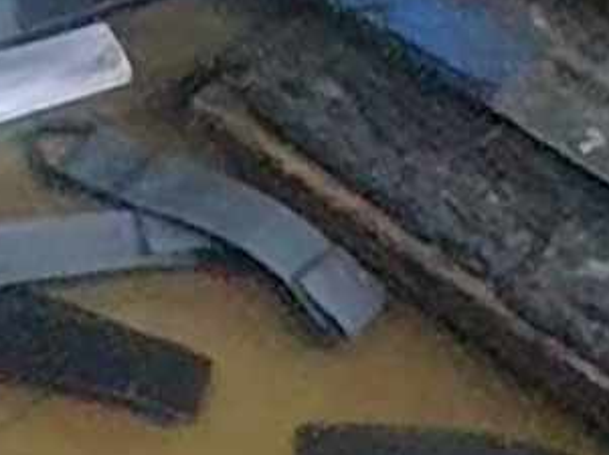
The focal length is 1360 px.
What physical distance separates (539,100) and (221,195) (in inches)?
4.26

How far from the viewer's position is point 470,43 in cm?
46.0

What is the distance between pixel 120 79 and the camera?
51.1 cm

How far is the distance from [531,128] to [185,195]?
11.7 centimetres

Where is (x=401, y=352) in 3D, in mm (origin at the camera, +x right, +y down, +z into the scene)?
(31, 40, 434)

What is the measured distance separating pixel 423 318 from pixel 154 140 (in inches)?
4.69

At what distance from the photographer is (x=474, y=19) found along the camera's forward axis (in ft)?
1.518

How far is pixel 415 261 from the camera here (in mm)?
443

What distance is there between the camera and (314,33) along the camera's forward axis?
0.466m

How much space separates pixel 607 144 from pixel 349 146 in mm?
81

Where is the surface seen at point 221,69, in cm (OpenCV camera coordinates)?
(-2.9, -5.5, 48.2)

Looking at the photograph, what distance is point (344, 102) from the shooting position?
46.1 cm

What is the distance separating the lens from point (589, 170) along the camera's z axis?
0.437 metres

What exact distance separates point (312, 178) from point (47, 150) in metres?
0.107

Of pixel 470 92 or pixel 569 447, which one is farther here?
pixel 470 92

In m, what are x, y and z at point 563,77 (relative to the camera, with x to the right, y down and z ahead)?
(0.082, -0.047, 0.450)

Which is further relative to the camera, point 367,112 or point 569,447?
point 367,112

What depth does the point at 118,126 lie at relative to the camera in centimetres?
49.7

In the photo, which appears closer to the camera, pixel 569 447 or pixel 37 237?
pixel 569 447

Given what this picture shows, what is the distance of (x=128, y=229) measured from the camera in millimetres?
473

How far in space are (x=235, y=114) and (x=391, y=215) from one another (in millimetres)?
68
